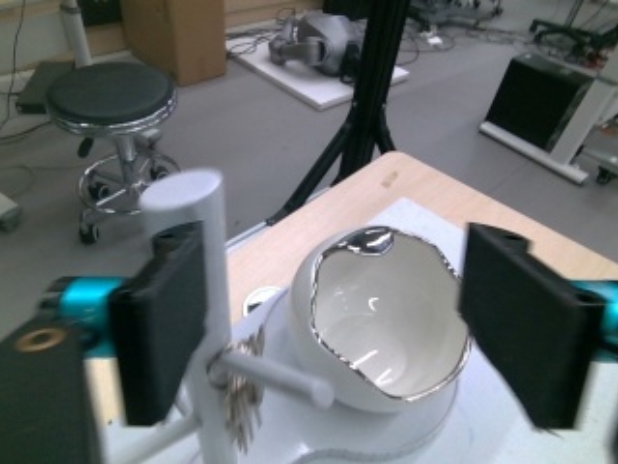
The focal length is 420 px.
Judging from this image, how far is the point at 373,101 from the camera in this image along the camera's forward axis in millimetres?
1285

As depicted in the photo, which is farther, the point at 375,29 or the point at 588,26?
the point at 588,26

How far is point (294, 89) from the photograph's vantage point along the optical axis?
204.0cm

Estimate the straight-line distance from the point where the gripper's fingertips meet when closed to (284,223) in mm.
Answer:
391

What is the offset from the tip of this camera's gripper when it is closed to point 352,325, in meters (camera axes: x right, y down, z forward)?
(0.029, 0.067, 0.219)

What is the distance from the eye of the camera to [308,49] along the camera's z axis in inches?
80.57

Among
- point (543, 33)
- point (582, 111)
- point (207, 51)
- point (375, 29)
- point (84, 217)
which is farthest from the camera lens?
point (543, 33)

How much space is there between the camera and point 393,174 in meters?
0.600

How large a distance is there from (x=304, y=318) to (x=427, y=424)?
13.3 cm

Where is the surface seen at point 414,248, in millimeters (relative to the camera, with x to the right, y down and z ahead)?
(81, 13, 326)

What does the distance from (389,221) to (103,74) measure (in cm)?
96.5

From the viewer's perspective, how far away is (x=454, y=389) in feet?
1.132

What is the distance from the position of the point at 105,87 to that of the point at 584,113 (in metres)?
1.692

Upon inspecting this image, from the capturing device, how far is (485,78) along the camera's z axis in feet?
8.063

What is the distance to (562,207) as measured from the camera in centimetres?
163.4

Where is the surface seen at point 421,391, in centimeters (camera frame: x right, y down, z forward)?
(7.8, 11.0, 29.2)

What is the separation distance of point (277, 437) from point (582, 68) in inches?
125.91

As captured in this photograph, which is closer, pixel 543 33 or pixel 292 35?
pixel 292 35

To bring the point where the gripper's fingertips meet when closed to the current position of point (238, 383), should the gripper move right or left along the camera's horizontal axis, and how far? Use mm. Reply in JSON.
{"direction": "left", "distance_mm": 31}

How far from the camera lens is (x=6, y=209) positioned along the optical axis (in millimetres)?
1213

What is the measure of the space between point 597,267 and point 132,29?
2.368 metres

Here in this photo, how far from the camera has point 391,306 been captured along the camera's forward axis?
1.129ft

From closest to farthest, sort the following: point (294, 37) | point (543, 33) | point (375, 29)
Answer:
point (375, 29), point (294, 37), point (543, 33)

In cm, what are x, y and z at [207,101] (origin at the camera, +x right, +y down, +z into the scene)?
(-47.7, -61.2, 194.6)

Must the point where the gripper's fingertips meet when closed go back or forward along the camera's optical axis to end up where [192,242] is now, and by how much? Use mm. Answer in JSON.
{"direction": "back", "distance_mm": 33}

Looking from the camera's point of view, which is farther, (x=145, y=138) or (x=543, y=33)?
(x=543, y=33)

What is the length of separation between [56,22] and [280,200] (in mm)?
1022
